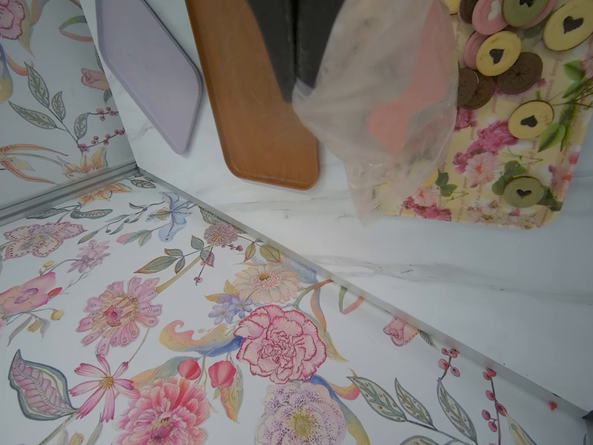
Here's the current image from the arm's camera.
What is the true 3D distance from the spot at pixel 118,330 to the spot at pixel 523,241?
608mm
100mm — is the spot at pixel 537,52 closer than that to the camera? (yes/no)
no
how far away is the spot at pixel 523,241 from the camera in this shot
282mm
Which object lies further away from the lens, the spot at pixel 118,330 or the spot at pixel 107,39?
the spot at pixel 107,39
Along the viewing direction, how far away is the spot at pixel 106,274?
523mm
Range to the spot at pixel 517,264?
296mm
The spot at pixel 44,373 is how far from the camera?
373mm
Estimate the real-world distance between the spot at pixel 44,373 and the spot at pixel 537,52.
704mm
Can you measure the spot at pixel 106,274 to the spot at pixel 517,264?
704mm
